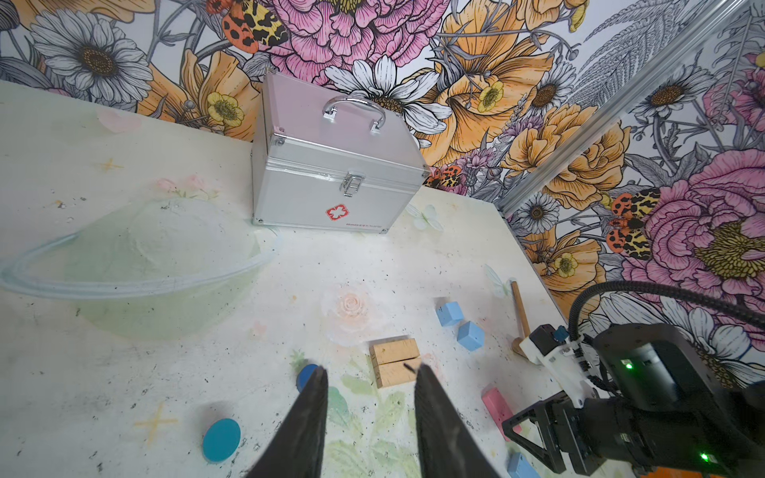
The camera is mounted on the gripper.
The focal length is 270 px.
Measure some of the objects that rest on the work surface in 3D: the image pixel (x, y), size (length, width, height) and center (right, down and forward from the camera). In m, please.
1. blue cube: [470, 335]; [0.034, 0.029, 0.030]; [0.149, 0.158, 0.475] m
2. blue cube: [450, 314]; [0.033, 0.027, 0.030]; [0.116, 0.126, 0.480] m

